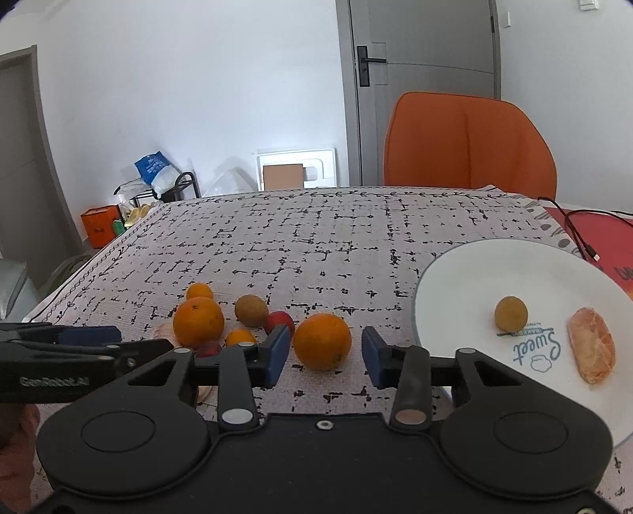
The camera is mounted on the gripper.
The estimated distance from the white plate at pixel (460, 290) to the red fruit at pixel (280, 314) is 6 in.
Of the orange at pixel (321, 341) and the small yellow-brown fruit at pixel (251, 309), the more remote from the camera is the small yellow-brown fruit.
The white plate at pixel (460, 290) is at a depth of 8 in.
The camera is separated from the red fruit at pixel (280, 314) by 8 in.
